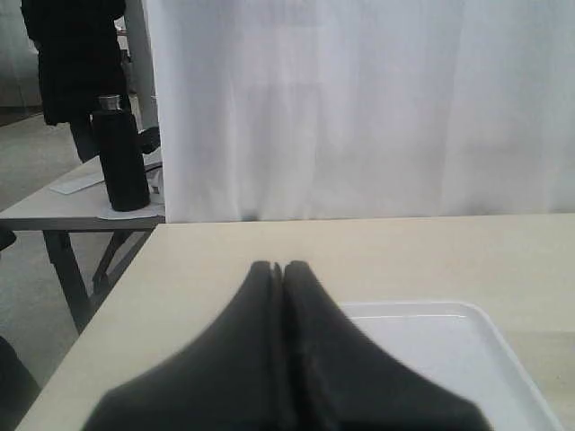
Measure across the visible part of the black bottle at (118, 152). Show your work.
Physical size ≈ 7.3 cm
Opposite edges: (100, 156), (138, 149)
Size in the image = sqrt((138 - 100)^2 + (156 - 149)^2) = 39 px
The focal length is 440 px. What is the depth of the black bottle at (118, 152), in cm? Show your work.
Depth = focal length * physical size / size in the image = 440 * 7.3 / 39 = 82.4 cm
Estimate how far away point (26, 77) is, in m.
4.028
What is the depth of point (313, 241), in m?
0.635
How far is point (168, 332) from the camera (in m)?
0.462
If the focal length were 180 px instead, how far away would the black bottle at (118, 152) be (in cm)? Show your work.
Depth = focal length * physical size / size in the image = 180 * 7.3 / 39 = 33.7 cm
